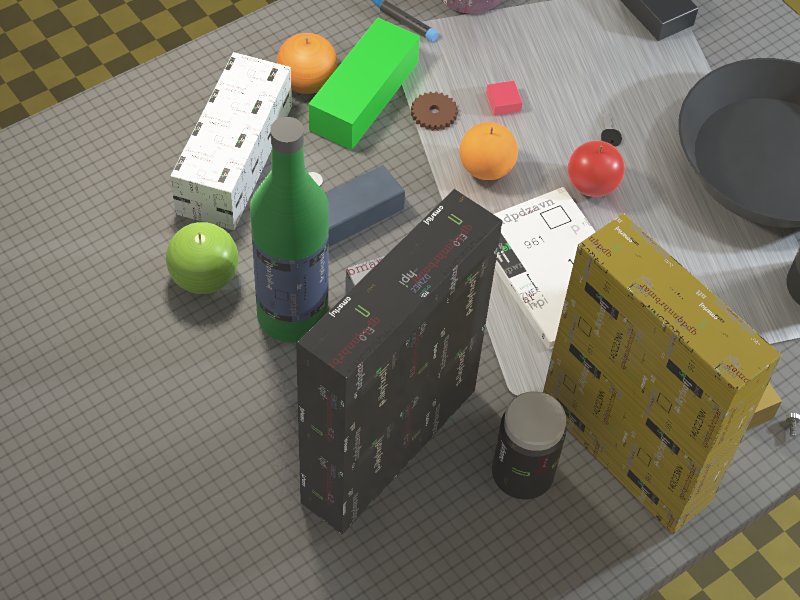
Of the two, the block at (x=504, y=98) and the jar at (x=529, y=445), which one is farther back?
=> the block
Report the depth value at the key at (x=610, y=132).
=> about 1.78 m
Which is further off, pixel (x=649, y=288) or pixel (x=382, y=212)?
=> pixel (x=382, y=212)
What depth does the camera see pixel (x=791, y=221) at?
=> about 1.67 m
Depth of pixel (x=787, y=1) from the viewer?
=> about 2.97 m
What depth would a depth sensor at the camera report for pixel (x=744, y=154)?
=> about 1.76 m
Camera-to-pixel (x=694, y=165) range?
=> about 1.72 m
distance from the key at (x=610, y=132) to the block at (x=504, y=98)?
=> about 0.13 m
